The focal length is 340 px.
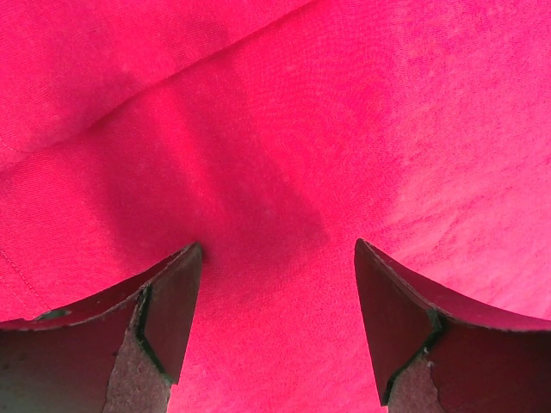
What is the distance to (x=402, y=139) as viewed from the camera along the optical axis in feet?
0.500

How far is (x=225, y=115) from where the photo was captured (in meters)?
0.135

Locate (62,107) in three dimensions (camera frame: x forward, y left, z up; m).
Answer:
(0.123, 0.080, 0.037)

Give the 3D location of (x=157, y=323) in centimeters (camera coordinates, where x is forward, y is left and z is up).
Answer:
(9.5, 3.5, -3.3)

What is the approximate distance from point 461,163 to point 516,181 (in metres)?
0.035

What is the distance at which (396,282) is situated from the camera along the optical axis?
0.096m

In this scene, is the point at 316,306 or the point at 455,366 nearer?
the point at 455,366

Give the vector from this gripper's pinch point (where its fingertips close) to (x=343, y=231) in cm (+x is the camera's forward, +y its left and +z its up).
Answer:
(1.3, -3.2, 0.8)

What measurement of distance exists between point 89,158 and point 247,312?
9.9cm

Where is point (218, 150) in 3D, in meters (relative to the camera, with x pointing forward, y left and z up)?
(0.139, 0.026, 0.024)

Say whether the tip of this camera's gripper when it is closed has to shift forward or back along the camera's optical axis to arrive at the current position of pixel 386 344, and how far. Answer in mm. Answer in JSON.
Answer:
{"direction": "back", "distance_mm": 44}

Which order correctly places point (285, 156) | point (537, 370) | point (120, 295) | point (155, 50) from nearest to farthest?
point (537, 370), point (120, 295), point (155, 50), point (285, 156)

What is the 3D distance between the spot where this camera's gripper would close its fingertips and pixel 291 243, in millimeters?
13

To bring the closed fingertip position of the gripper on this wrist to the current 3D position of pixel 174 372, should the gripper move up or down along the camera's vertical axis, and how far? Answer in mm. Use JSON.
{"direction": "down", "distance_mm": 36}

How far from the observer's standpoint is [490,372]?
0.055 meters

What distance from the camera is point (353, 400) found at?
0.203 metres

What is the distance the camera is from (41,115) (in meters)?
0.123

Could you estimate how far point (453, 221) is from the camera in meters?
0.172

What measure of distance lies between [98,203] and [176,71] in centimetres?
6.2

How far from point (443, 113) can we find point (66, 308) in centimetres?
15.9

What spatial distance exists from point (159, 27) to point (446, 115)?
12.5 cm

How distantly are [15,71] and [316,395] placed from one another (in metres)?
0.209

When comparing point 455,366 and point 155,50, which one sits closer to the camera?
point 455,366

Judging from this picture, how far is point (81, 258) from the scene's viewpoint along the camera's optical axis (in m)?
0.144

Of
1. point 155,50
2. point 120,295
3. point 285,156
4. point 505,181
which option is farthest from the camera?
point 505,181

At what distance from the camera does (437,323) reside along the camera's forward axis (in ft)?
0.232

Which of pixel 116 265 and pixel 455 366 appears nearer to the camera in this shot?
pixel 455 366
